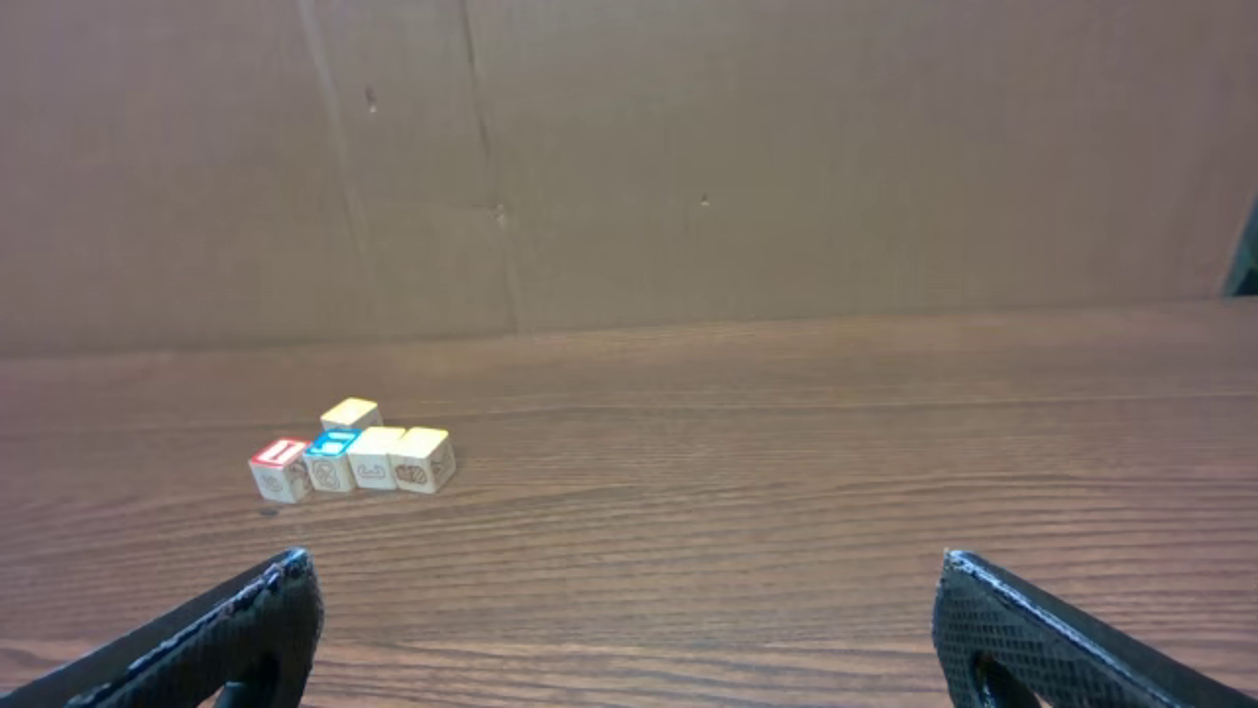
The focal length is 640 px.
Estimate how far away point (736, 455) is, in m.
0.428
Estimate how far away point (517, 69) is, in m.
0.542
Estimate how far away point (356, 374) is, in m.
0.594
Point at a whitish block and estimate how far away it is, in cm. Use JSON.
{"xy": [278, 465], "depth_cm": 41.3}
